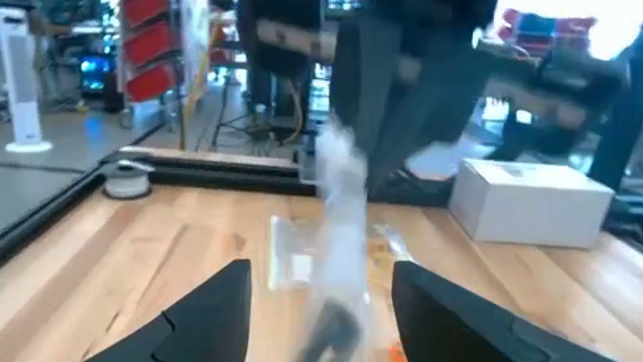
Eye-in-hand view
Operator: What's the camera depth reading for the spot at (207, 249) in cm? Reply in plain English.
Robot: Maybe 45.1 centimeters.
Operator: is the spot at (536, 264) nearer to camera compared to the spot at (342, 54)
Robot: no
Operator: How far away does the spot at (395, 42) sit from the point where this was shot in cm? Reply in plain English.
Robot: Roughly 20.2 centimeters.
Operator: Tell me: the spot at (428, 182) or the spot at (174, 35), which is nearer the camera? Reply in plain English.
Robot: Going with the spot at (428, 182).
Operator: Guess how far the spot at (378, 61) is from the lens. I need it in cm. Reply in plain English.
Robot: Depth: 19.8 centimeters.
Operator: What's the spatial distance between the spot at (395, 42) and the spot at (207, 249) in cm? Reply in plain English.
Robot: 32.4 centimeters
